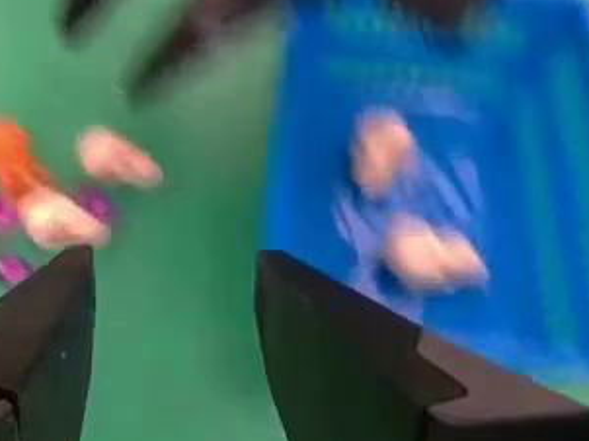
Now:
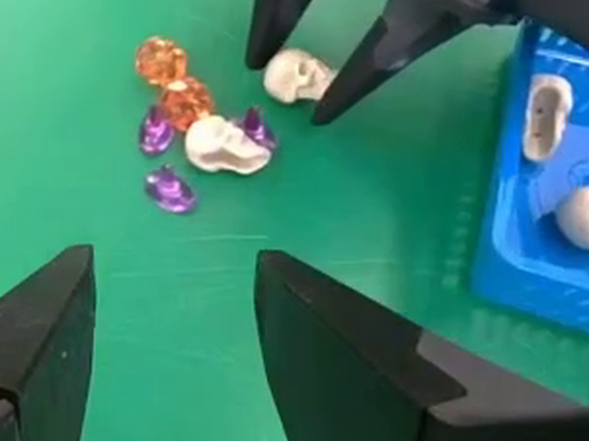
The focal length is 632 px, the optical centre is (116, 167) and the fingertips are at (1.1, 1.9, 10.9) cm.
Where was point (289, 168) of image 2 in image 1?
[124, 240]
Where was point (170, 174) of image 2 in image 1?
[14, 256]
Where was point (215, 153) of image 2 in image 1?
[55, 232]
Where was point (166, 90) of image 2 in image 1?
[7, 171]
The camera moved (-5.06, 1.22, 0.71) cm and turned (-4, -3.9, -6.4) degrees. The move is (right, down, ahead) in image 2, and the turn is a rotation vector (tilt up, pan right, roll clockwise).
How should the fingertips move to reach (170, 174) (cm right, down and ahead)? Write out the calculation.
Match in image 1: (14, 256)
Lens distortion: small
Without the rotation = (14, 256) rotated by (4, 3.9, 6.4) degrees = (52, 202)
Parallax in x = 52 - 170 = -118 px
Pixels from centre = 52 - 116 = -64 px
Depth = (focal length × move right - pixels from centre × move ahead) / parallax = (632 × (-5.06) - (-64) × 0.71) / (-118) = (-3197.92 - (-45.44)) / (-118) = -3152.48 / (-118) = 26.7 cm
Right of the camera = (x - centre x) × depth / focal length = (170 - 116) × 26.7 / 632 = 2.3 cm
Down from the camera = (y - centre y) × depth / focal length = (174 - 167) × 26.7 / 632 = 0.3 cm
From the fingertips = (right, down, depth) - fingertips = (2.3, 0.3, 26.7) - (1.1, 1.9, 10.9) = (1.2, -1.6, 15.8) cm
Between the fingers? no
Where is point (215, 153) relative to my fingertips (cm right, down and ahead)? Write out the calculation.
Match in image 1: (55, 232)
Lens distortion: small
Without the rotation = (55, 232) rotated by (4, 3.9, 6.4) degrees = (94, 183)
Parallax in x = 94 - 215 = -121 px
Pixels from centre = 94 - 116 = -22 px
Depth = (focal length × move right - pixels from centre × move ahead) / parallax = (632 × (-5.06) - (-22) × 0.71) / (-121) = (-3197.92 - (-15.62)) / (-121) = -3182.3 / (-121) = 26.3 cm
Right of the camera = (x - centre x) × depth / focal length = (215 - 116) × 26.3 / 632 = 4.1 cm
Down from the camera = (y - centre y) × depth / focal length = (153 - 167) × 26.3 / 632 = -0.6 cm
From the fingertips = (right, down, depth) - fingertips = (4.1, -0.6, 26.3) - (1.1, 1.9, 10.9) = (3.0, -2.5, 15.4) cm
Between the fingers? no
